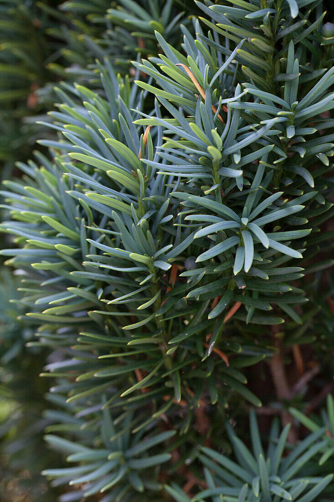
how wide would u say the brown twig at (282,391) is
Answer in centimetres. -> That'd be about 0.8 centimetres.
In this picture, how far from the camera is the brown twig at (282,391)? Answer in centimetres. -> Maybe 30.9 centimetres.
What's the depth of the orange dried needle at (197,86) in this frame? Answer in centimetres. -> It's roughly 21.6 centimetres from the lens.
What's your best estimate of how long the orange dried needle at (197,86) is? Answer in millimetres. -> I'd guess 31 millimetres.
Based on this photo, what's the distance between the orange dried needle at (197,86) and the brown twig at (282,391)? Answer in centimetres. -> Looks like 18.6 centimetres.
